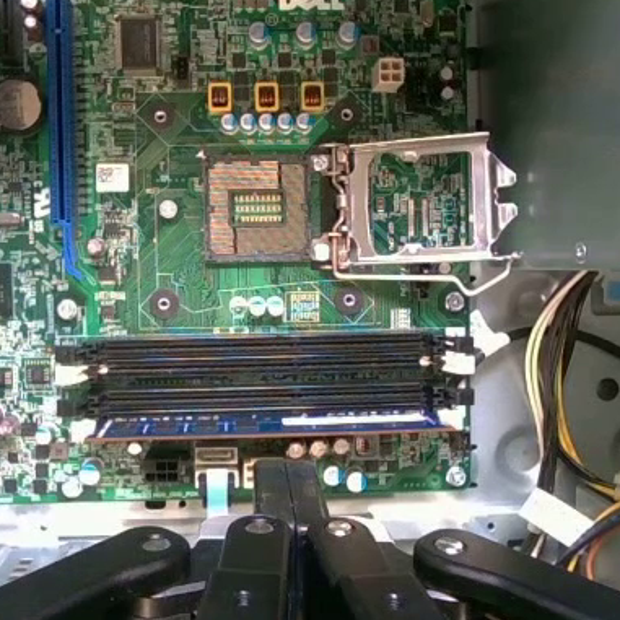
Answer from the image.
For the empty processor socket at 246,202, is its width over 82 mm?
no
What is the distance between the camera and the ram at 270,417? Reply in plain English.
From where the picture was taken, the ram at 270,417 is about 247 mm away.
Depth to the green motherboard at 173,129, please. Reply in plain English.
The green motherboard at 173,129 is at a depth of 258 mm.
